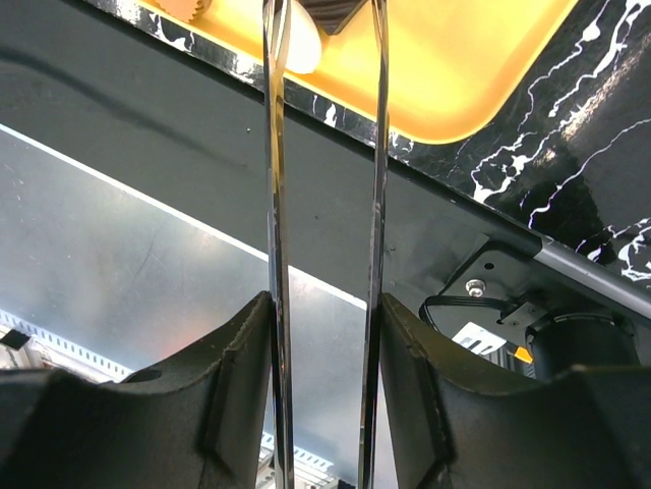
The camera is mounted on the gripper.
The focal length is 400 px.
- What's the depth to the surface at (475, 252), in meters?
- Estimated at 0.275 m.
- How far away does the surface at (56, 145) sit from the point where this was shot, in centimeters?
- 31.3 cm or so.
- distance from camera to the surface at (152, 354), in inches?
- 19.6 in or so.
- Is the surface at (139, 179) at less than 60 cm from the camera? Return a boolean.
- true
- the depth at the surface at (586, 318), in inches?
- Somewhere near 10.5 in.
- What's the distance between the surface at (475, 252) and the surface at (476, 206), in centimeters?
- Somewhere around 3.5 cm.
